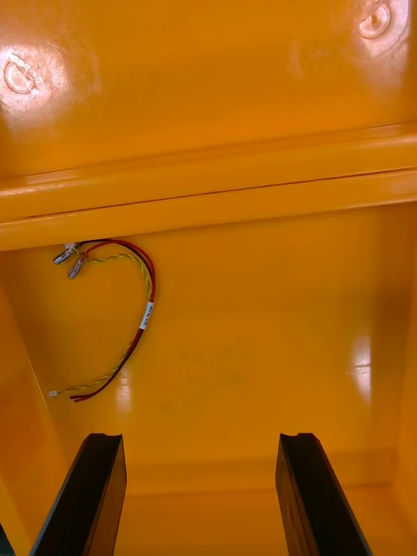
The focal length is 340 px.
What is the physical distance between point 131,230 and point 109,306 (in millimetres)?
104

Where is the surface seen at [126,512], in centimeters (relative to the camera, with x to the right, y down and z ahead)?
(-7.0, 22.2, 31.9)

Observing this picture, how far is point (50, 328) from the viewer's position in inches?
10.56

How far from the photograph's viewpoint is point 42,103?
0.21m

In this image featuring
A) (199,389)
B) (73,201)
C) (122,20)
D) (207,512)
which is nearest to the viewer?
(73,201)

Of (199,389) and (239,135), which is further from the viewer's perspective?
(199,389)

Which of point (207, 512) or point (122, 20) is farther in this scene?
point (207, 512)

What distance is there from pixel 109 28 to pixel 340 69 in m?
0.14

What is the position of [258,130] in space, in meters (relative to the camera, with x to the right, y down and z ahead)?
(0.036, -0.092, 0.213)

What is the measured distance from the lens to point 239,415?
292 mm

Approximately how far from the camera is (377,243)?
0.24 m

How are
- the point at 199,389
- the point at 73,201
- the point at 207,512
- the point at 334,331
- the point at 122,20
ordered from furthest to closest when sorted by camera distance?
1. the point at 207,512
2. the point at 199,389
3. the point at 334,331
4. the point at 122,20
5. the point at 73,201

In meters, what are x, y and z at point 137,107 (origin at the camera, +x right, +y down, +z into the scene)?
(-0.039, -0.105, 0.210)

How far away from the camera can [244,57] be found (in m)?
0.20

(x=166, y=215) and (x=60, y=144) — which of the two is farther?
(x=60, y=144)

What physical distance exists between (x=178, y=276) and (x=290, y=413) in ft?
0.51

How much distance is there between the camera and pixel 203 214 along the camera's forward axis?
16.8cm

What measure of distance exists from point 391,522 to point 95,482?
315mm

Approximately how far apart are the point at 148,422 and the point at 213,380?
0.07 meters

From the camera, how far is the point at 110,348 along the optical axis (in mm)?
273

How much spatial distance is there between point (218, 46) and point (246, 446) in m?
0.30

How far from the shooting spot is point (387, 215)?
0.754ft

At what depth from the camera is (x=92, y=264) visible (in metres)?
0.25
